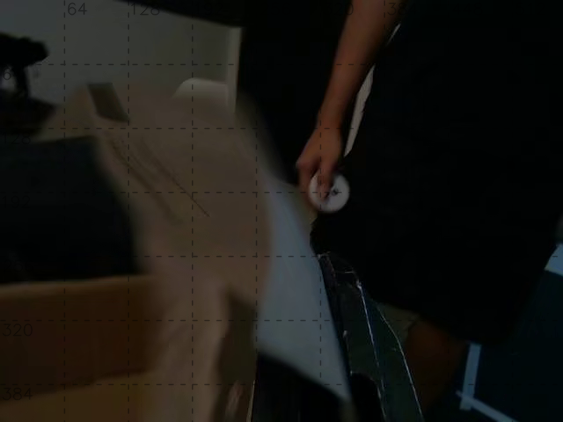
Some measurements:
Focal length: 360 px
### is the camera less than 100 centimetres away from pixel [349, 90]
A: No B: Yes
B

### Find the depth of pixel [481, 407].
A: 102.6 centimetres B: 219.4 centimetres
A

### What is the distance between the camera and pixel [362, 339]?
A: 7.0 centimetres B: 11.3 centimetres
A

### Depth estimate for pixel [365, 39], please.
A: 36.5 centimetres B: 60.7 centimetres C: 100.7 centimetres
B

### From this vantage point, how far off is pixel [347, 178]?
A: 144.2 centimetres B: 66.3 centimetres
B

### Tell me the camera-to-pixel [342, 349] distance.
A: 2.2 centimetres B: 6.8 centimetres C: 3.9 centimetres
B

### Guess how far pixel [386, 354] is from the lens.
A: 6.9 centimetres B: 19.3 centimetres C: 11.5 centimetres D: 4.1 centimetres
A

